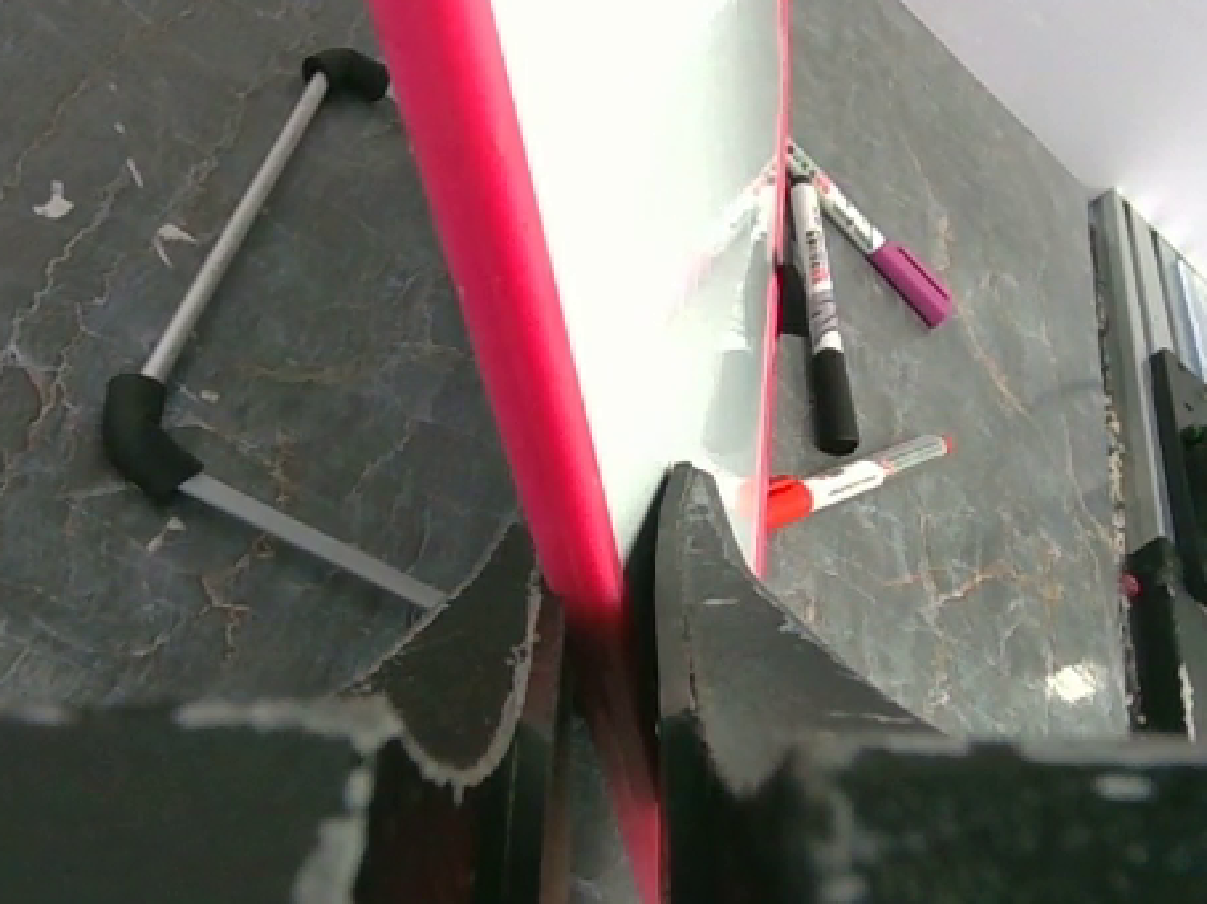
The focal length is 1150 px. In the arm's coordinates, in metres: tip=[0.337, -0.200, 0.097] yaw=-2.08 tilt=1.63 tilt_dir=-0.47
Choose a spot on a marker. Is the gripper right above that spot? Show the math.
Marker: at (921, 287)
Going straight down, the gripper lands at: (615, 493)
Error right in the image ~ 0.222 m
Error up in the image ~ 0.261 m
Image right, in the arm's axes = (cos(yaw), sin(yaw)) = (cos(-2.08), sin(-2.08)) = (-0.487, -0.873)
Image up, in the arm's axes = (-sin(yaw), cos(yaw)) = (0.873, -0.487)
Move = error right * image right + error up * image up = 0.222 * (-0.487, -0.873) + 0.261 * (0.873, -0.487) = (0.120, -0.321) m
New position = tip + move = (0.337, -0.200) + (0.120, -0.321) = (0.457, -0.521) m
Distance to move = sqrt(0.120**2 + (-0.321)**2) = 0.343 m
Lined up (within 0.02 m)? 0.343 >= 0.02, so no
